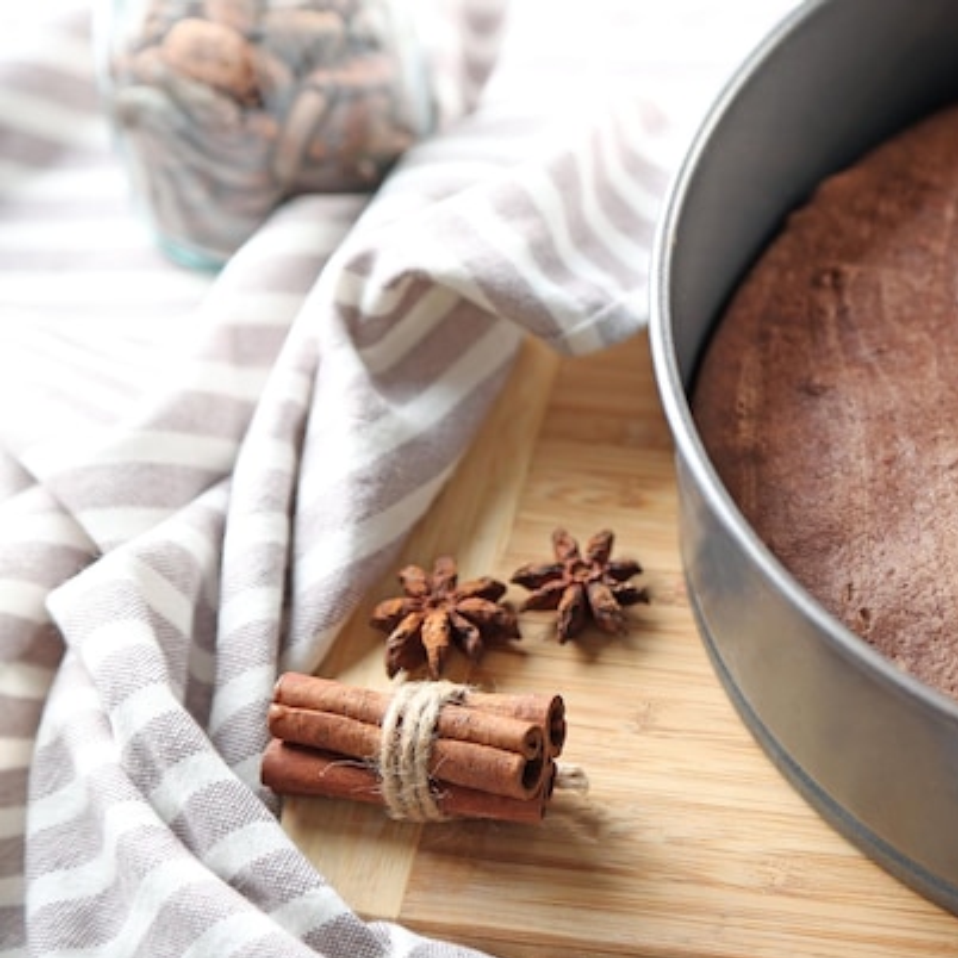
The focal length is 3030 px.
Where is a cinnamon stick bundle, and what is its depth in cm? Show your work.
Location: (415, 751)
Edges: (272, 737), (554, 759)
Size in the image = sqrt((554 - 272)^2 + (759 - 737)^2) = 283 px
Physical size ≈ 6.5 cm
Distance from the camera = focal length * physical size / size in the image = 3030 * 6.5 / 283 = 69.6 cm
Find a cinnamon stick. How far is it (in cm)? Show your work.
Location: (365, 785)
Edges: (260, 766), (544, 809)
Size in the image = sqrt((544 - 260)^2 + (809 - 766)^2) = 287 px
Physical size ≈ 6.7 cm
Distance from the camera = focal length * physical size / size in the image = 3030 * 6.7 / 287 = 70.7 cm
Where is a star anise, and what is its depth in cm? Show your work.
Location: (442, 618)
Edges: (375, 627), (508, 606)
Size in the image = sqrt((508 - 375)^2 + (627 - 606)^2) = 135 px
Physical size ≈ 3.3 cm
Distance from the camera = focal length * physical size / size in the image = 3030 * 3.3 / 135 = 74.1 cm
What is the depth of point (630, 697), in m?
0.733
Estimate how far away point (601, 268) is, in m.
0.802
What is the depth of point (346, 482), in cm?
75.9
